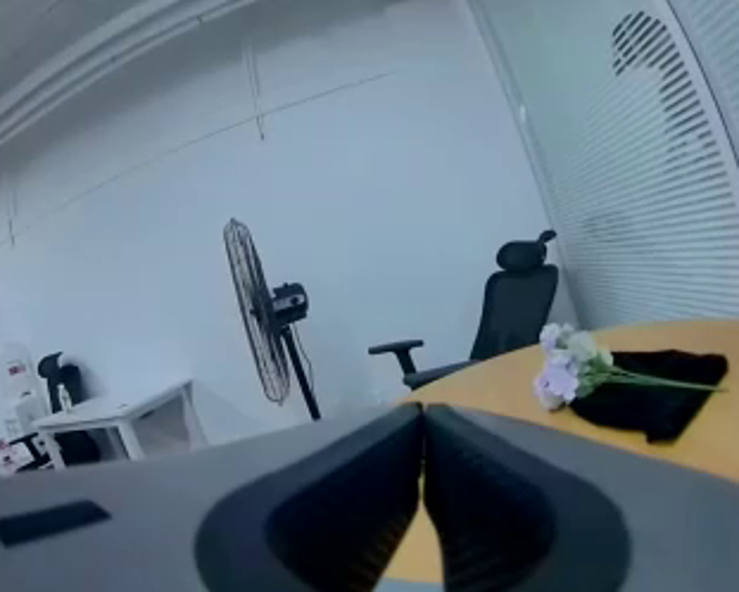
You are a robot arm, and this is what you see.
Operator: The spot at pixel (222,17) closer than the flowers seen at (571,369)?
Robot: no
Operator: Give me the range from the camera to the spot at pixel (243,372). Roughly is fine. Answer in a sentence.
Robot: The estimated depth of the spot at pixel (243,372) from the camera is 214 cm.
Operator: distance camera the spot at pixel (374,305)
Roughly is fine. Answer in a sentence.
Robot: Looking through the camera, the spot at pixel (374,305) is about 196 cm away.
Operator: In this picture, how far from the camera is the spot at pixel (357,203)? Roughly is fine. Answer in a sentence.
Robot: The spot at pixel (357,203) lies at roughly 191 cm from the camera.
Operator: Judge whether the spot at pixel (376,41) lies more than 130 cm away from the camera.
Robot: yes
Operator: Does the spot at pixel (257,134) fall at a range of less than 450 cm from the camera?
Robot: yes
